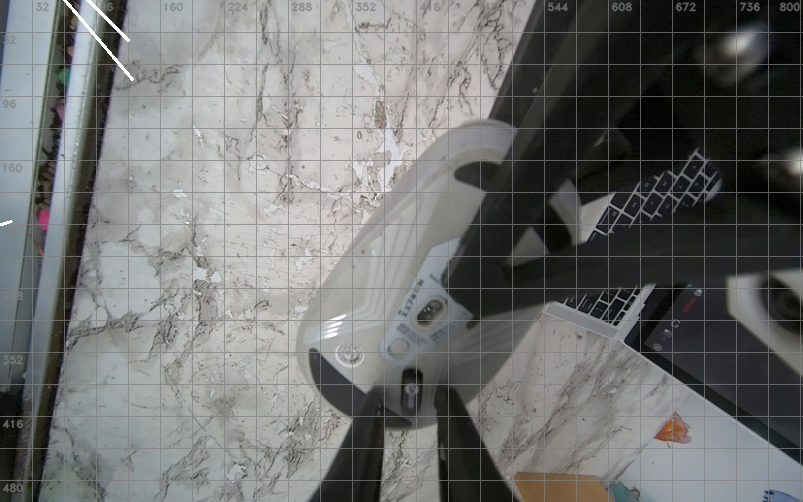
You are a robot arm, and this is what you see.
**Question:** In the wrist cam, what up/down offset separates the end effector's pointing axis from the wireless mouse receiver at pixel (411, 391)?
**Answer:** Up: 1.0 centimetres.

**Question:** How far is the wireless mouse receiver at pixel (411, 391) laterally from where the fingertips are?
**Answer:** Right: 0.2 centimetres.

